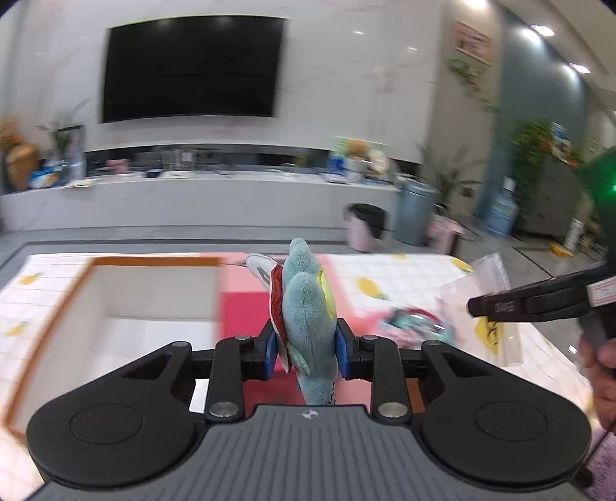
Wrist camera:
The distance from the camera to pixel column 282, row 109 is 169 cm.
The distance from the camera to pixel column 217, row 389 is 7 cm.
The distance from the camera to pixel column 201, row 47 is 129 cm.
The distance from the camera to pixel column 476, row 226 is 245 cm.
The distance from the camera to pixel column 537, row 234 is 243 cm.
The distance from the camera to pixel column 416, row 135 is 196 cm.
